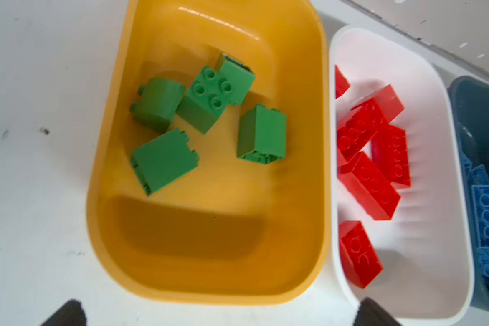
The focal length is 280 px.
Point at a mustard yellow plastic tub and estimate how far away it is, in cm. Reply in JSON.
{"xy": [209, 15], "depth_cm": 27.6}
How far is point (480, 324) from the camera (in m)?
0.34
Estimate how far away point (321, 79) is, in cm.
23.7
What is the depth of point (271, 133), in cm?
24.3
